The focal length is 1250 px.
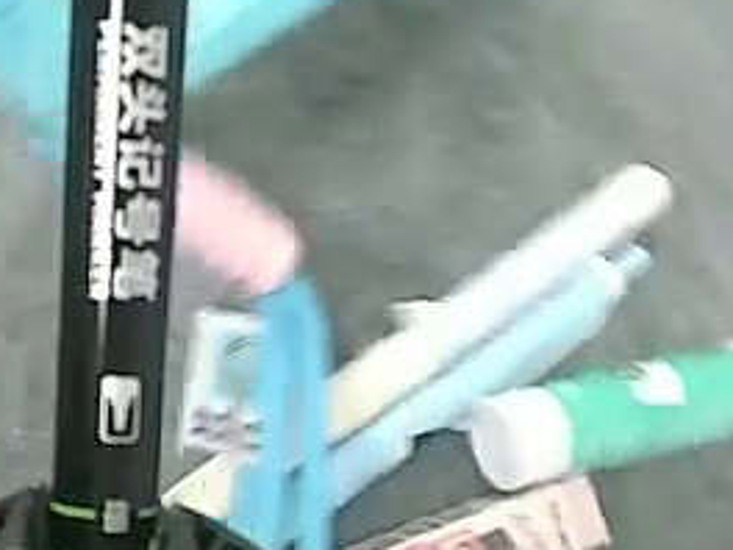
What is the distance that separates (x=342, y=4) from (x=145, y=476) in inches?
7.04

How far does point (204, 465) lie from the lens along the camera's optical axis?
10.03 inches

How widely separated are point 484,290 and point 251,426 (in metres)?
0.059

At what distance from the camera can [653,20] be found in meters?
0.312

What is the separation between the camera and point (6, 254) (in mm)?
251

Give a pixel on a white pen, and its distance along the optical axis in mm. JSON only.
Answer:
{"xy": [492, 287], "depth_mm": 276}

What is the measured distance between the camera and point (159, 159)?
0.124 metres

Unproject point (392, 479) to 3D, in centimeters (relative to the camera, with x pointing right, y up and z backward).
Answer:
(0.6, -4.3, -26.8)

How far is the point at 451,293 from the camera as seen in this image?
281 mm

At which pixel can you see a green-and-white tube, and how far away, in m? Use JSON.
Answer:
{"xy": [678, 401], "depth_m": 0.274}

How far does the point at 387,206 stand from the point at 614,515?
8.4 cm

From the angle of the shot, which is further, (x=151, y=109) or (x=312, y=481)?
(x=312, y=481)

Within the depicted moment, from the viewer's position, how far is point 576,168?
29.6 centimetres

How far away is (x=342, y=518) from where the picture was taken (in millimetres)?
263

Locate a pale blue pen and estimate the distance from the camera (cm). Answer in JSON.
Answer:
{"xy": [492, 359], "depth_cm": 27.5}

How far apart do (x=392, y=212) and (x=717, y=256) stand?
0.079m

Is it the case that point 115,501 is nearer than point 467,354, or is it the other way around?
point 115,501

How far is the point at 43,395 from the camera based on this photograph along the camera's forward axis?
9.79 inches

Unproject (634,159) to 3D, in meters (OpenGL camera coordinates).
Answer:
(0.061, 0.026, -0.302)

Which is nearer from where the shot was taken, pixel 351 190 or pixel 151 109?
pixel 151 109
